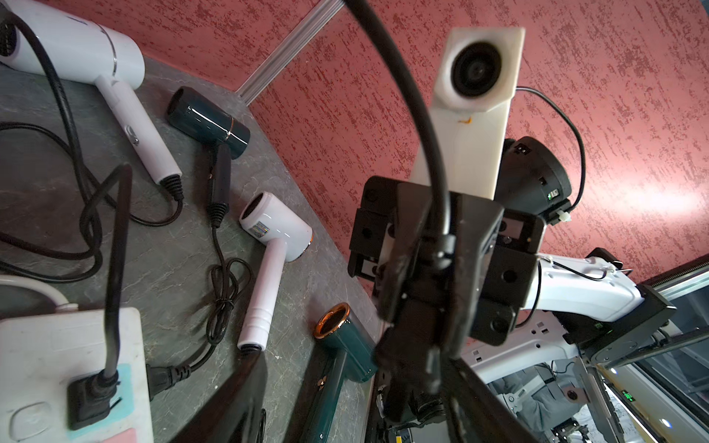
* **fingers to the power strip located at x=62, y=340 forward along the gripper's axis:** 5.6 cm
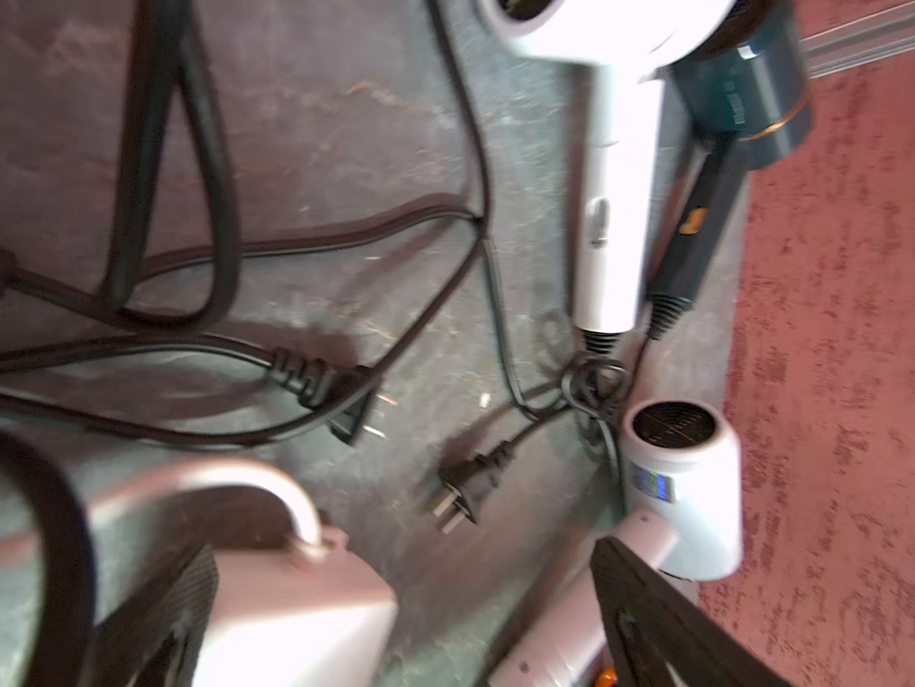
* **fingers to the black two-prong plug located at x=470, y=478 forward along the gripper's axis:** 7.7 cm
